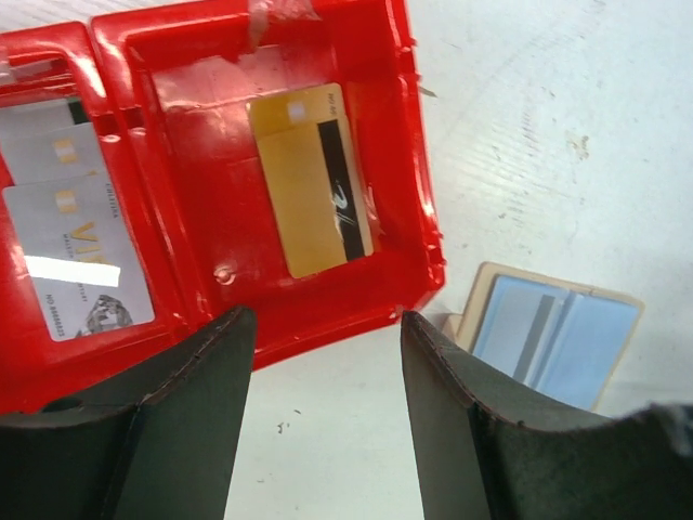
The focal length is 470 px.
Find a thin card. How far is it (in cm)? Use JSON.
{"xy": [65, 211], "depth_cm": 24.0}
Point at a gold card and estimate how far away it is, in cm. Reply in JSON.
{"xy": [301, 129], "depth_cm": 26.4}
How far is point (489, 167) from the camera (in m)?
0.309
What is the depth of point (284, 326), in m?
0.266
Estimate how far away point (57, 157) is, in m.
0.233
